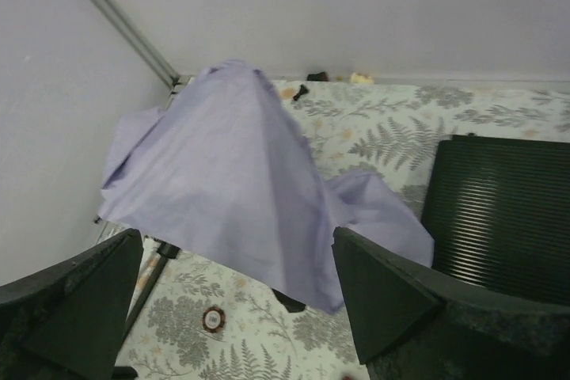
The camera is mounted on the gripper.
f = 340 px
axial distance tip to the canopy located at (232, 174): 3 in
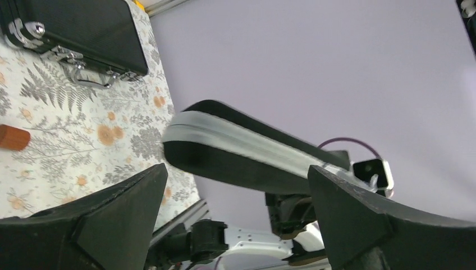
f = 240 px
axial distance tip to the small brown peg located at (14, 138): 5 in
